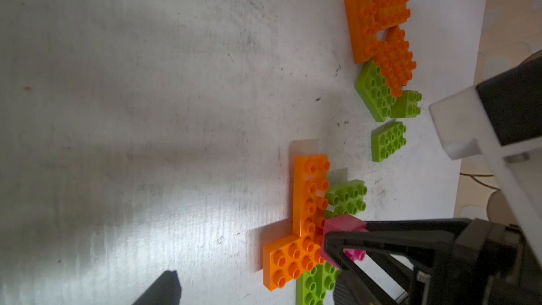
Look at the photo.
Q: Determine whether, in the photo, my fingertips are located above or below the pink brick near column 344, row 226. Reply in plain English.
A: The fingertips appear below the pink brick near column 344, row 226 in the photo.
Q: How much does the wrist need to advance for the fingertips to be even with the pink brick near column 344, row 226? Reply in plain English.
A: Measured along the approach axis, the fingertips are short of the pink brick near column 344, row 226 by 7.1 centimeters.
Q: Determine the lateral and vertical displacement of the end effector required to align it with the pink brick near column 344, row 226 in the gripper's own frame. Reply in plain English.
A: In the gripper frame, pointing the fingers straight at the pink brick near column 344, row 226 calls for a shift of 7.1 centimeters right and 3.6 centimeters down.
